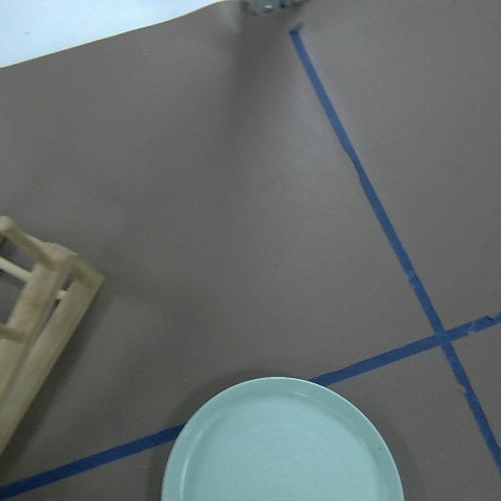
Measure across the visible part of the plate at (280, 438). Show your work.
True size ≈ 16.7 cm
Edge pixels: (177, 439), (382, 439)
Apparent size = 382 − 177 = 205 px
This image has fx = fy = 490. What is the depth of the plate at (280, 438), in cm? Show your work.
Depth = focal length × true size ÷ apparent size = 490 × 16.7 ÷ 205 = 39.9 cm
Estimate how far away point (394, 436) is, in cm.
40.3
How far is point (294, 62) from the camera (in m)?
0.510
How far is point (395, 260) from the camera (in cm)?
44.7
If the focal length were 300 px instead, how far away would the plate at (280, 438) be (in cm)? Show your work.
Depth = focal length × true size ÷ apparent size = 300 × 16.7 ÷ 205 = 24.4 cm
